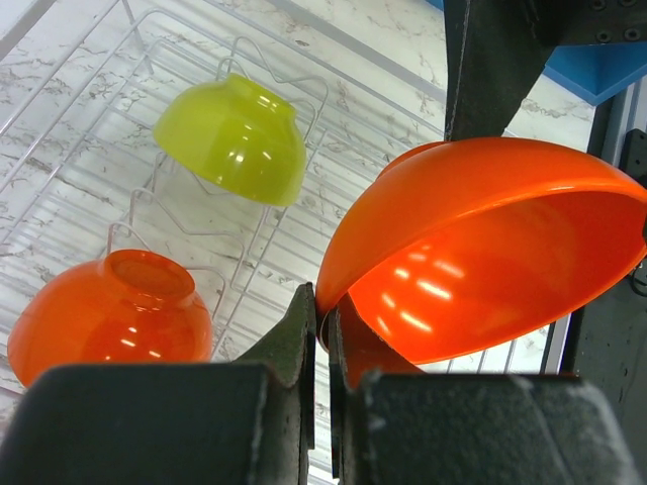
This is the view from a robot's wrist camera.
[request] To reach the orange bowl located at (126, 307) in this image, which way should the dish rack located at (91, 187) go vertically?
[reply] down
[request] In the wrist camera's frame, what's the left/right, up/down and forward/back translation from the lime-green bowl located at (229, 130) to the dish rack located at (91, 187)? (Unit: inches) Positive means left and up and forward.
[reply] [5.3, -0.9, 3.1]
[request] The lime-green bowl located at (229, 130) doesn't move. Which way, right or left, does the orange bowl located at (126, 307) need to travel in the image to reach it?
[reply] right
